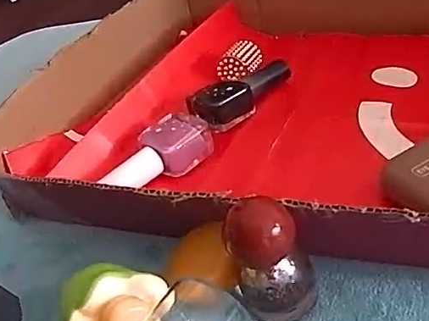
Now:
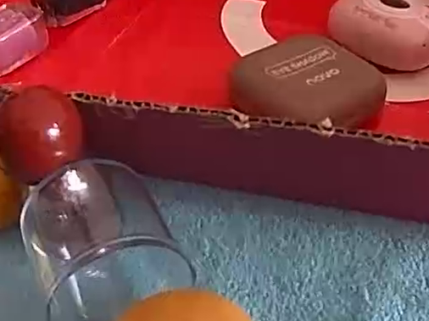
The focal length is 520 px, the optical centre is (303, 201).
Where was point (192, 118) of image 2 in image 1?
[375, 217]
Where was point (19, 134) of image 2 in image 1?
[249, 234]
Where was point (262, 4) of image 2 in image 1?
[389, 106]
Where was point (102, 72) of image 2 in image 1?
[270, 174]
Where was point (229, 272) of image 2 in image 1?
out of view
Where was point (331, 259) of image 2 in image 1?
out of view
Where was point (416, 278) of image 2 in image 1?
out of view
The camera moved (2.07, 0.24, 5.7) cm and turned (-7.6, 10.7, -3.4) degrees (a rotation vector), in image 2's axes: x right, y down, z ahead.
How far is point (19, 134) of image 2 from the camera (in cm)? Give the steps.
In image 1: (249, 234)
Lens distortion: too large to triangulate
Depth: about 11.5 cm
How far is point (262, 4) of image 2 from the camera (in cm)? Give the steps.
In image 1: (389, 106)
Lens distortion: too large to triangulate
Depth: about 25.6 cm
